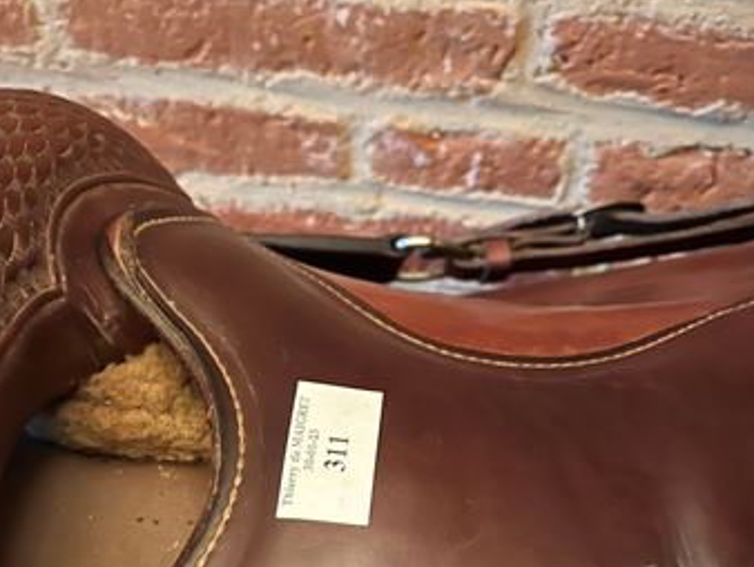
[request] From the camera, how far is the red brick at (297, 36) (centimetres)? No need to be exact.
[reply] 87cm
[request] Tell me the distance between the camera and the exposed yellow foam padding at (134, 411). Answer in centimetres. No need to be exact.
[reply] 62cm
